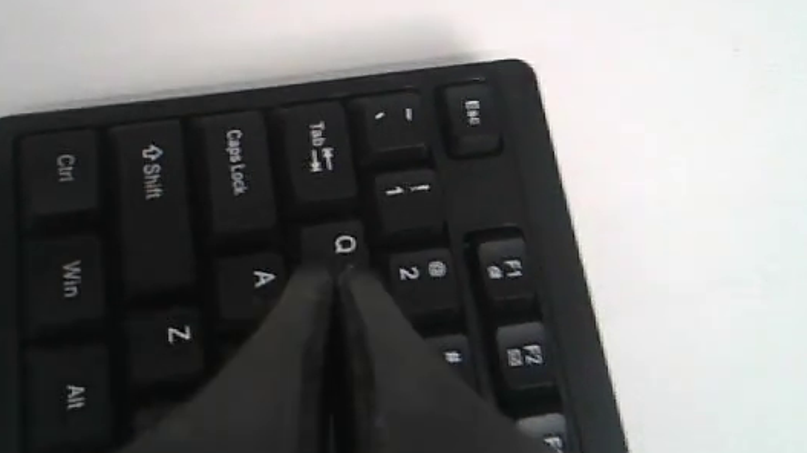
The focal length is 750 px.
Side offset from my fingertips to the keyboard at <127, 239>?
Something like 4.3 cm to the left.
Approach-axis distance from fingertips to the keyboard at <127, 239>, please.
4.5 cm.
